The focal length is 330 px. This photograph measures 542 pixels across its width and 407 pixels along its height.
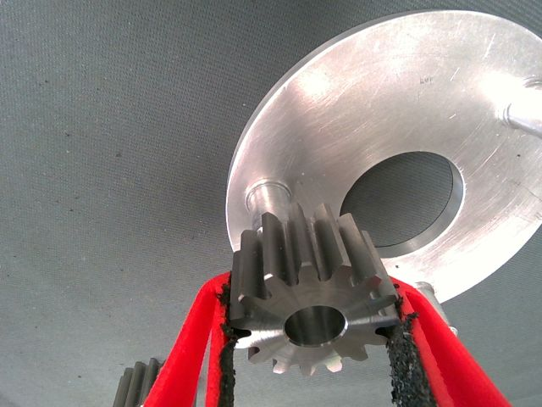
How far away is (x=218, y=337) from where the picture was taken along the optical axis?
72 mm

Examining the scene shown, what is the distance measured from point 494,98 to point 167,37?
0.106 meters

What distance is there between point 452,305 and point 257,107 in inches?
5.92

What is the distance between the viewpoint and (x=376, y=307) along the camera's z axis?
0.078m

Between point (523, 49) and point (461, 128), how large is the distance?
2.8 cm

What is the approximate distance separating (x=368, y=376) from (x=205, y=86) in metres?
0.196

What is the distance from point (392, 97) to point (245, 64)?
0.048 meters

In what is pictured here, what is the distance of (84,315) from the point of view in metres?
0.149

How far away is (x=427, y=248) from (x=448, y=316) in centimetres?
6.8

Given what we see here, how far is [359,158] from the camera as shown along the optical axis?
115mm

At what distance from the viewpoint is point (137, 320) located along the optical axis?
0.155 metres

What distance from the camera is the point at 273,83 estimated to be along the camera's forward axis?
0.104 m

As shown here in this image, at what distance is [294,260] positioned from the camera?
7.6 centimetres

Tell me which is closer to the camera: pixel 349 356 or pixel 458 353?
pixel 458 353

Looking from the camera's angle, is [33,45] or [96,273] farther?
[96,273]

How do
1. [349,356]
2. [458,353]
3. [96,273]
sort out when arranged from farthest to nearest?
[96,273]
[349,356]
[458,353]

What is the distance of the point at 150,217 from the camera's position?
0.125 m

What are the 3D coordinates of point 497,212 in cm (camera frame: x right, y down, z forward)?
(9.0, 0.2, 13.4)

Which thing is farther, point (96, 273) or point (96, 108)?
point (96, 273)

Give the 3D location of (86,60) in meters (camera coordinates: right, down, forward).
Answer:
(-0.055, -0.042, 0.094)

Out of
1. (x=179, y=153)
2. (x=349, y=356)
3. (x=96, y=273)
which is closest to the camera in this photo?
(x=349, y=356)

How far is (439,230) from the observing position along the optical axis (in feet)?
0.454

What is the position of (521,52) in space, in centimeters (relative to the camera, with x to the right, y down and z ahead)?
(7.6, -4.8, 10.2)
